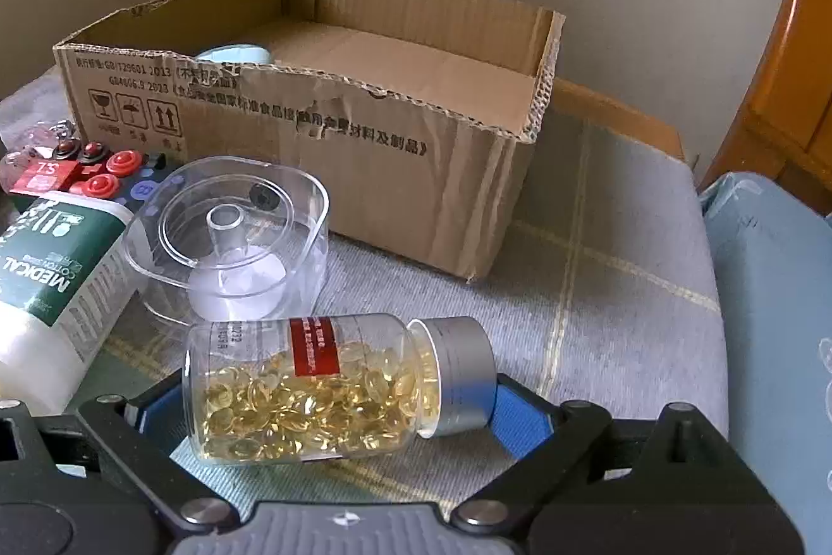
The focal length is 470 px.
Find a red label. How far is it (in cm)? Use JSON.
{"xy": [314, 346], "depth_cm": 12.8}
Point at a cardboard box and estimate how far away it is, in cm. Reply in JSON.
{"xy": [391, 55], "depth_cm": 34.5}
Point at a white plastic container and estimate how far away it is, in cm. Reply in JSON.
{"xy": [40, 304], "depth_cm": 13.6}
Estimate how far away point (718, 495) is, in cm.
4.5
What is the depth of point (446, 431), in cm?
13.0
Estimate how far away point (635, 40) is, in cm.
65.3
